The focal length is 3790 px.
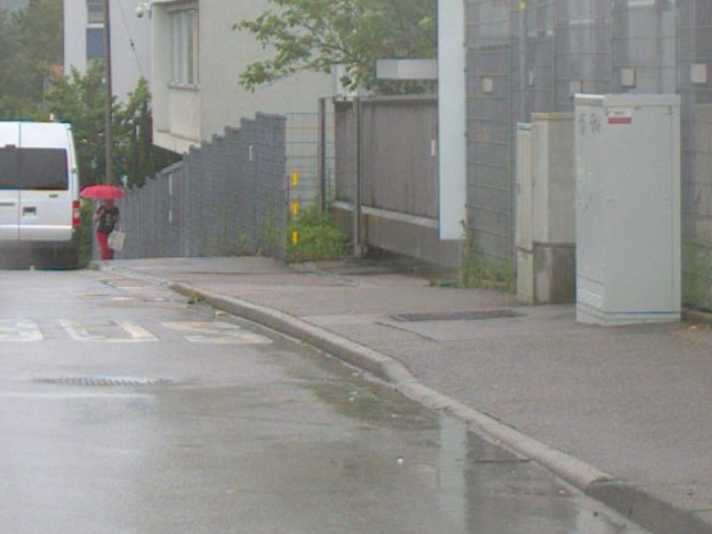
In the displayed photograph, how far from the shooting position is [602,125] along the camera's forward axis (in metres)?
28.5

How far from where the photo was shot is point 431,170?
50.6 metres

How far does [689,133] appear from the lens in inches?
978

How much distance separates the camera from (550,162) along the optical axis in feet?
97.8

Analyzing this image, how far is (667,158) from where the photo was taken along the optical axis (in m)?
24.9

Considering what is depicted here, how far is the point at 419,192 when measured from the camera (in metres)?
51.5

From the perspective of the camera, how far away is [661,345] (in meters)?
23.2
